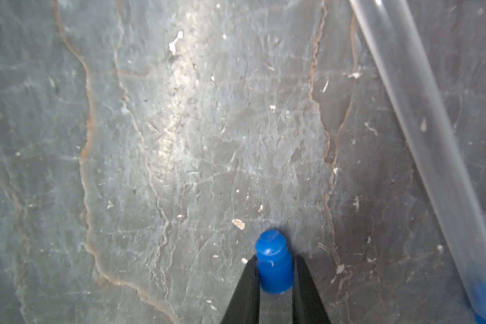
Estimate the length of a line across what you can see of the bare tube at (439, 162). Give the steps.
Actual size: about 1.8 cm
Endpoints: (419, 171), (459, 155)
Size in pixels = sqrt((459 - 419)^2 + (171 - 155)^2) = 43 px
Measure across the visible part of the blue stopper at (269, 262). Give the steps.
Actual size: about 1.6 cm
Endpoints: (256, 265), (291, 258)
Size in pixels = sqrt((291 - 256)^2 + (265 - 258)^2) = 36 px
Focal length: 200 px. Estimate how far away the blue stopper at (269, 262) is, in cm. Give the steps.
Distance = focal length * actual size / size in pixels = 200 * 1.6 / 36 = 8.9 cm
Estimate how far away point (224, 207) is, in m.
0.092
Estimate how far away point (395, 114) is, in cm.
8.2
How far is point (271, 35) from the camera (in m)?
0.076
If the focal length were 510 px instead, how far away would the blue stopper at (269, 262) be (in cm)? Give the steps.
Distance = focal length * actual size / size in pixels = 510 * 1.6 / 36 = 22.7 cm
